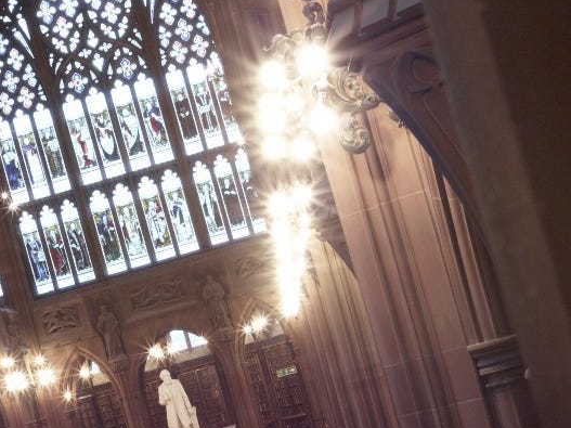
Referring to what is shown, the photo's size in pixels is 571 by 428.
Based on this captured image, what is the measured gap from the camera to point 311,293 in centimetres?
1568

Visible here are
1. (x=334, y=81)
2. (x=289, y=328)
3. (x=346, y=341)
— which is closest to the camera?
(x=334, y=81)

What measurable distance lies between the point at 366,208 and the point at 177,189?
78.6 ft

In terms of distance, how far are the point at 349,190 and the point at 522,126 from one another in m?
5.90

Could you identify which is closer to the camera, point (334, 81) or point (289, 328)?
point (334, 81)

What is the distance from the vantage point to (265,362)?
3301cm

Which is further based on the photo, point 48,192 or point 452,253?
point 48,192

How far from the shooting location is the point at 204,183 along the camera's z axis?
103ft

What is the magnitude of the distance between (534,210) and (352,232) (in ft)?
20.0

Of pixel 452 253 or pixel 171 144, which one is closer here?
pixel 452 253

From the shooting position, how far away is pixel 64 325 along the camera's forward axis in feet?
98.4

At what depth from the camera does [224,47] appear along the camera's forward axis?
27.5m

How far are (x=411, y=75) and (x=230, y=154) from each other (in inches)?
1066

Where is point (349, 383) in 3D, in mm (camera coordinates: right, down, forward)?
(613, 1647, 13809)

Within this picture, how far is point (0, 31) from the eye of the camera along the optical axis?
104 feet

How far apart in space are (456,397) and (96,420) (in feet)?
85.3

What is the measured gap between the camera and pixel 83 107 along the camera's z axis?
104ft

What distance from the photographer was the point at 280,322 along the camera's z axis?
101 feet

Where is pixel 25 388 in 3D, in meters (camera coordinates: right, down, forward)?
(-4.93, 3.33, 26.23)

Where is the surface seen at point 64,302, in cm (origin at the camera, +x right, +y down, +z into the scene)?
(-478, 194, 3009)

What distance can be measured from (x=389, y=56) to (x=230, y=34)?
76.9 feet

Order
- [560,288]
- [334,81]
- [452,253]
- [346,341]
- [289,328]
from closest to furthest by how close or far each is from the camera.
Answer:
[560,288] → [334,81] → [452,253] → [346,341] → [289,328]

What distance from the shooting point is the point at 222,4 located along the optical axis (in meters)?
24.6
